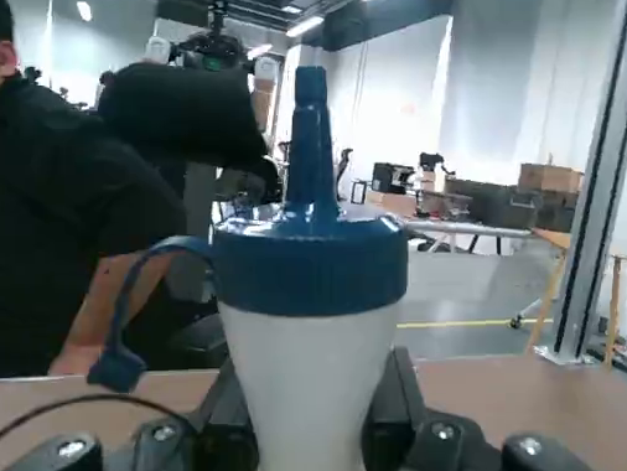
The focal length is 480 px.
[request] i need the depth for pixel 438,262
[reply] 242.0 cm.
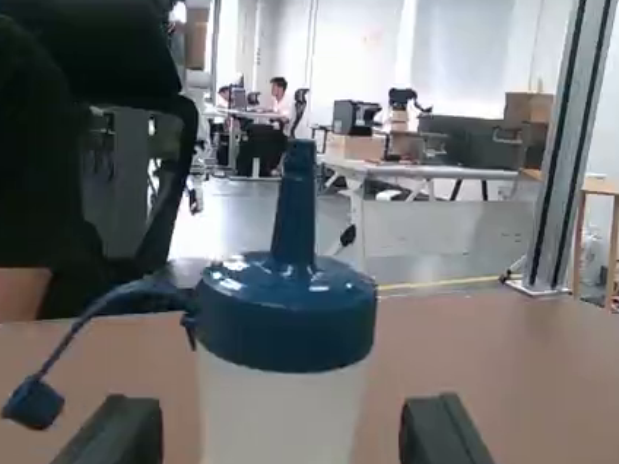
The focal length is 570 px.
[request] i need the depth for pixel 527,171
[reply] 256.5 cm.
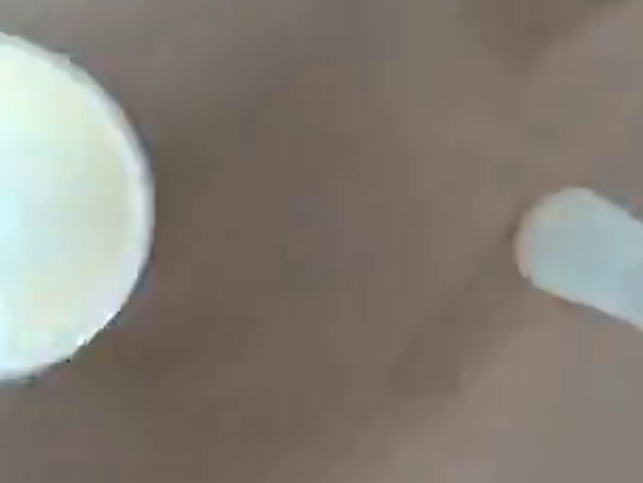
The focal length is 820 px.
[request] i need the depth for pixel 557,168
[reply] 54.6 cm.
